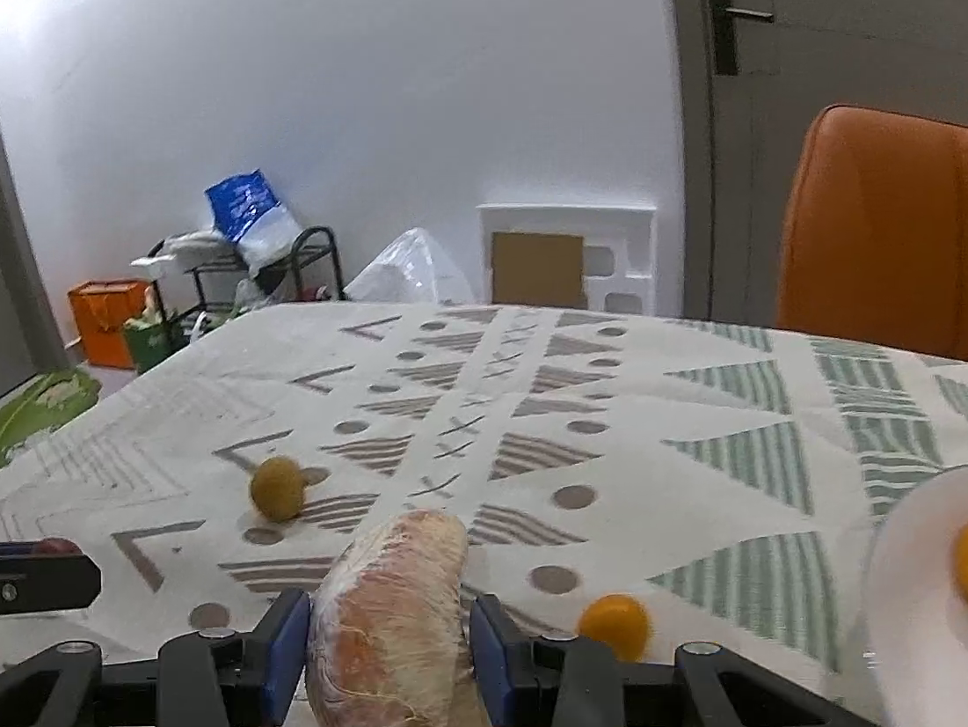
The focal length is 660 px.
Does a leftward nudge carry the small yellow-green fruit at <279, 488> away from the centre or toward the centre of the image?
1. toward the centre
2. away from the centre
2
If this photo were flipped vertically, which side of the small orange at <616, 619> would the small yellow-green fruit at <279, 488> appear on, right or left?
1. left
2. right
1
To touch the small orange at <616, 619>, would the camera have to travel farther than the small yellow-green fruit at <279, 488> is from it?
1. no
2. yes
1
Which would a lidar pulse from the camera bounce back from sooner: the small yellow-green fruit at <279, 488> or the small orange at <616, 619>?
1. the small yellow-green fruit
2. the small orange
2
